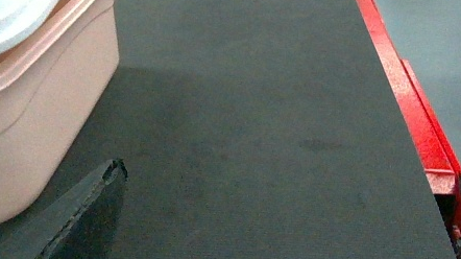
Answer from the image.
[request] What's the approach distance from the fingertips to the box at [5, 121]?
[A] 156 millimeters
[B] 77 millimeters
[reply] [A] 156 millimeters
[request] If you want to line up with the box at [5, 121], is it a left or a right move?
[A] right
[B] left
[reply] [B] left
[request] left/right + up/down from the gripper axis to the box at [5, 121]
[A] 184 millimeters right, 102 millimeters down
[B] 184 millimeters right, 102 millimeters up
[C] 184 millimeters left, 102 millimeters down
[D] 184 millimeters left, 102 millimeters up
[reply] [C] 184 millimeters left, 102 millimeters down
